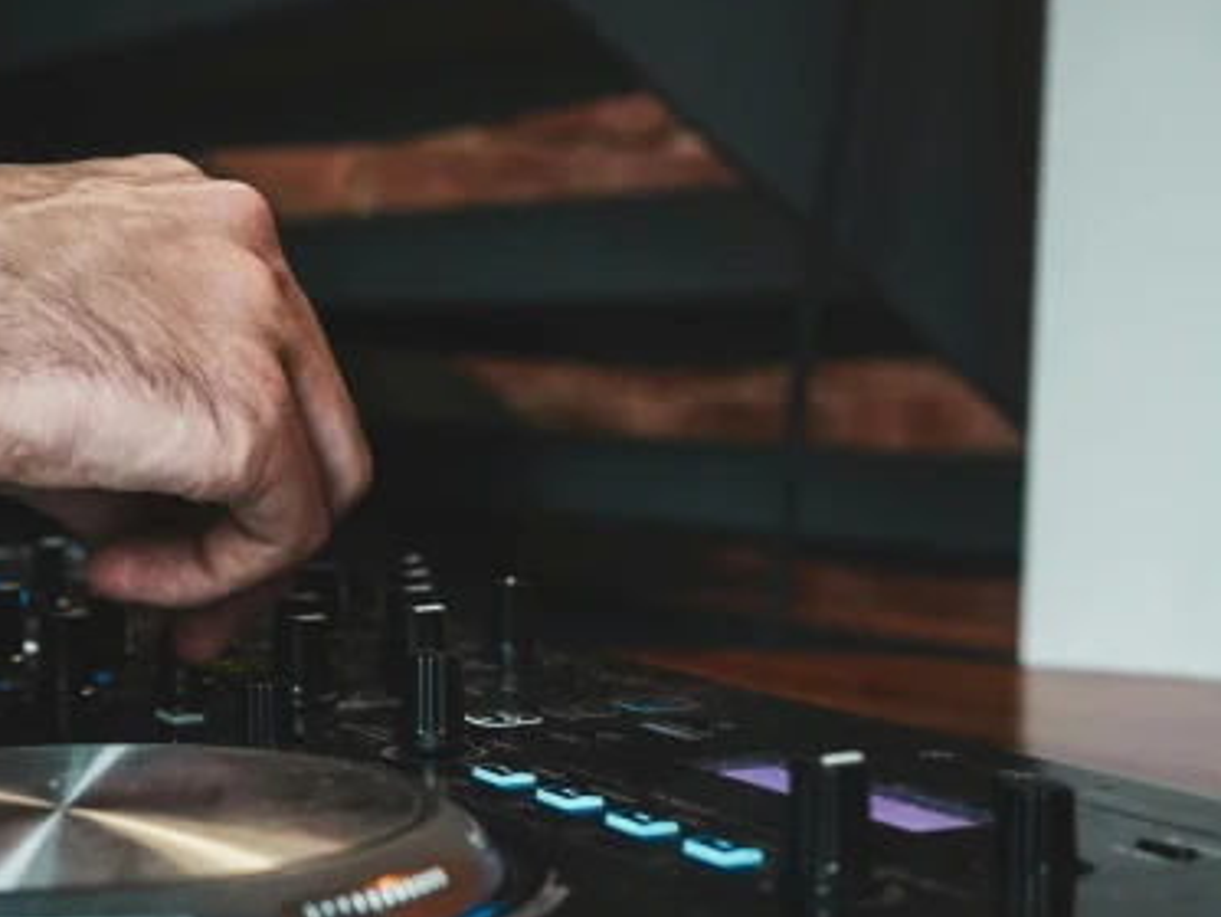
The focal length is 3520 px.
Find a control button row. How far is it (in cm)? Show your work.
Position in the image: (620, 817)
Opposite edges: (473, 767), (761, 866)
Apparent size = √((761 - 473)² + (866 - 767)²) = 305 px
Actual size ≈ 5.5 cm
Distance from the camera = focal length × actual size / apparent size = 3520 × 5.5 / 305 = 63.5 cm
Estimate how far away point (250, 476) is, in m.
0.729
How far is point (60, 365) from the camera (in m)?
0.718
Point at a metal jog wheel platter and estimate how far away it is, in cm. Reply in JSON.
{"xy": [57, 869], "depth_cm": 59.3}
